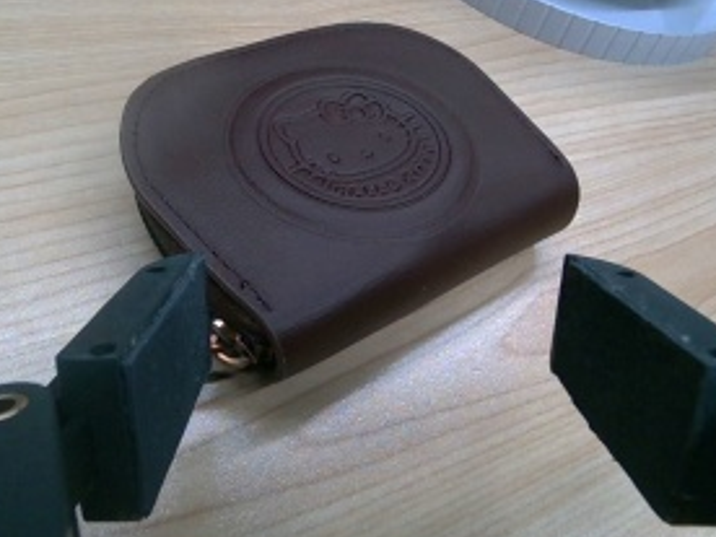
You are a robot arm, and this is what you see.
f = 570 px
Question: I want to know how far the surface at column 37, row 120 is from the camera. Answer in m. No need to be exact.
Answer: 0.16 m

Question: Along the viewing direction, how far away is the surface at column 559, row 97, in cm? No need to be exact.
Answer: 23 cm

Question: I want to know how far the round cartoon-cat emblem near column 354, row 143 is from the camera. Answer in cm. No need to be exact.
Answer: 14 cm

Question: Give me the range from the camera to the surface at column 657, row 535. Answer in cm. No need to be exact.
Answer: 13 cm

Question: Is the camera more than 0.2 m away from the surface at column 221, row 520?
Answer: no

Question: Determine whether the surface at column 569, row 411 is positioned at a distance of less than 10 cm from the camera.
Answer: no

